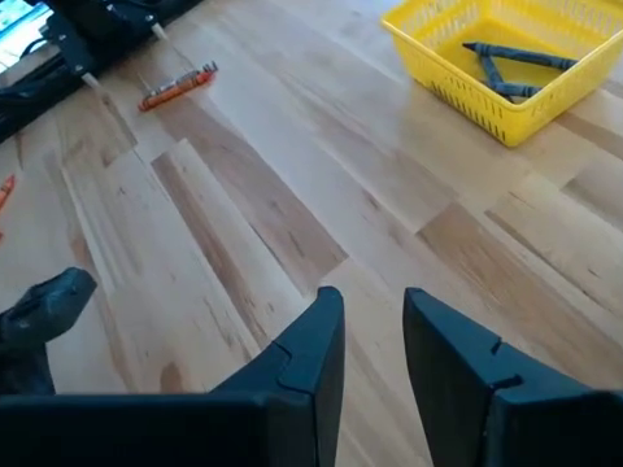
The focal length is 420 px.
the surface at <395, 136> camera depth - 34 cm
d(the surface at <395, 136>, the surface at <30, 244>) - 37 cm
the surface at <30, 244> observed depth - 43 cm
the surface at <27, 267> z-depth - 42 cm
the surface at <453, 112> distance from viewpoint - 33 cm
